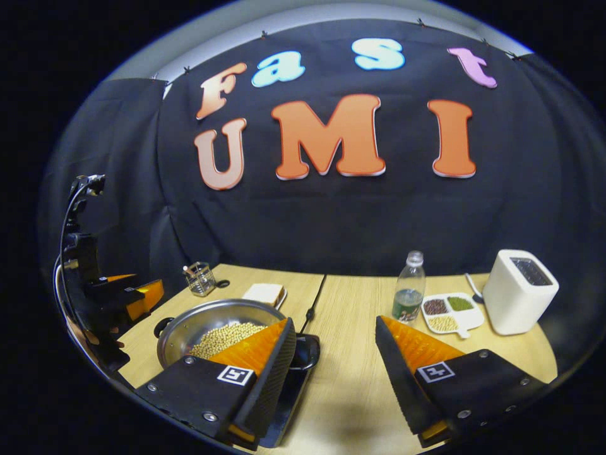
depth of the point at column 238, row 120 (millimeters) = 705
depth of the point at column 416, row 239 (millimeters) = 629
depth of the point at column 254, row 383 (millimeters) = 59
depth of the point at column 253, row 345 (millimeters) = 95
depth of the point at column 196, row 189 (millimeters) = 858
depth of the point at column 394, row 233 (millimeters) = 651
